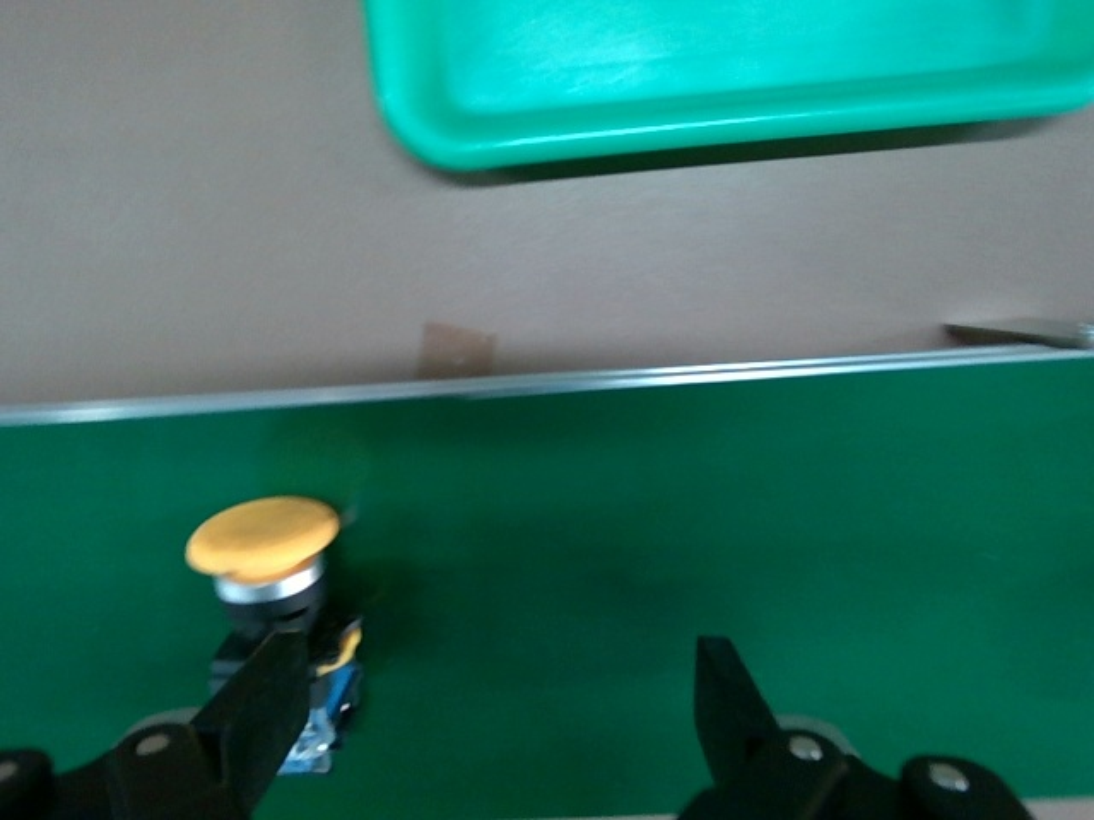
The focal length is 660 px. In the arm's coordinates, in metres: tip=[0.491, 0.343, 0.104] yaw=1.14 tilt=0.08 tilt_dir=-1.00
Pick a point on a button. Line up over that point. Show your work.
Button: pixel (265, 544)
Where the gripper would land: (521, 581)
Gap right in the picture: about -0.069 m
Gap up in the picture: about 0.020 m
Picture right, in the arm's axes = (cos(yaw), sin(yaw)) = (cos(1.14), sin(1.14)) = (0.418, 0.909)
Picture up, in the arm's axes = (-sin(yaw), cos(yaw)) = (-0.909, 0.418)
Move = gap right * picture right + gap up * picture up = -0.069 * (0.418, 0.909) + 0.020 * (-0.909, 0.418) = (-0.047, -0.054) m
New position = tip + move = (0.491, 0.343) + (-0.047, -0.054) = (0.444, 0.289) m
Length of the move = sqrt((-0.047)^2 + (-0.054)^2) = 0.072 m
Lined up to begin with (within 0.02 m)? 0.072 >= 0.02, so no
